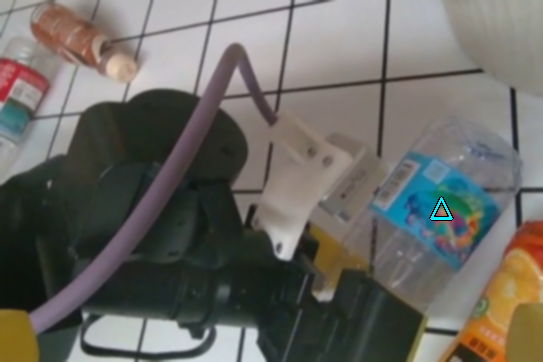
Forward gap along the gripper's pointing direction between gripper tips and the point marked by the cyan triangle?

179 mm

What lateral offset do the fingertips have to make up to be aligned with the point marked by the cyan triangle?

right 105 mm

